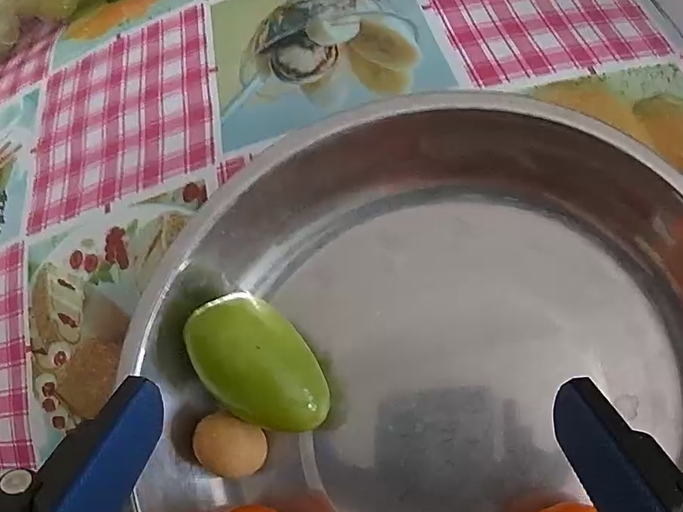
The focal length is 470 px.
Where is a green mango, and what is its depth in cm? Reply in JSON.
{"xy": [252, 359], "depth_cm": 14.4}
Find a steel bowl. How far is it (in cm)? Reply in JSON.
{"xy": [462, 255], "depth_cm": 17.8}
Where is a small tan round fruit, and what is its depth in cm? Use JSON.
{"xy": [231, 446], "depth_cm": 14.8}
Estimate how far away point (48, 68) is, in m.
0.266
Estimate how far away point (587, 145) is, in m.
0.156
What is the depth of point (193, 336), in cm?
15.2
